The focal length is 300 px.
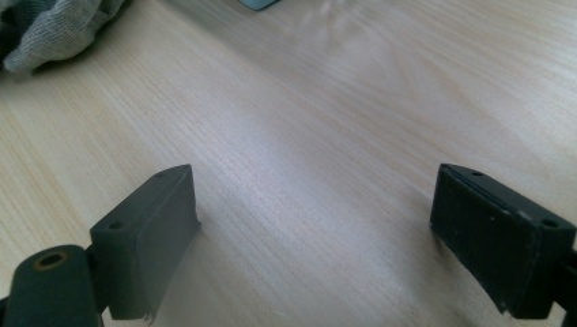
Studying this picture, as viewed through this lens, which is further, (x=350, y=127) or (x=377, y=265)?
(x=350, y=127)

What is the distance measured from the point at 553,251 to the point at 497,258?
0.011m

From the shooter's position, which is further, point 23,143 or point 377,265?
point 23,143

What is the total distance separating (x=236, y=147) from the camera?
11.7 cm

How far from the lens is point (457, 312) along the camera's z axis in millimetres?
88

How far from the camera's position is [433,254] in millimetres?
97

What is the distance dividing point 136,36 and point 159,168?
0.263 feet

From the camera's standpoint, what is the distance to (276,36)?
14.6 centimetres

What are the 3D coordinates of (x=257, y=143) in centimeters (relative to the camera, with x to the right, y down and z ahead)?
(-1.2, -0.8, 11.8)

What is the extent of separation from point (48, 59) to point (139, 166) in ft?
0.233

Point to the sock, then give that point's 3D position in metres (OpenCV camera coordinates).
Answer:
(55, 27), at (-0.101, -0.059, 0.128)

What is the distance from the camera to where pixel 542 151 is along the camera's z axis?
0.113 metres

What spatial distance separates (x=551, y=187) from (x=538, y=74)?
0.187 ft

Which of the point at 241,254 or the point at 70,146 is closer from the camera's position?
the point at 241,254

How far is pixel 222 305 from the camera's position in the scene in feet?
0.298

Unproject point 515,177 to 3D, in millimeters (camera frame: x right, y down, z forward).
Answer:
(84, 5, 108)

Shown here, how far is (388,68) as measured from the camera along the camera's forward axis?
0.135 m

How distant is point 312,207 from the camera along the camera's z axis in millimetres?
105
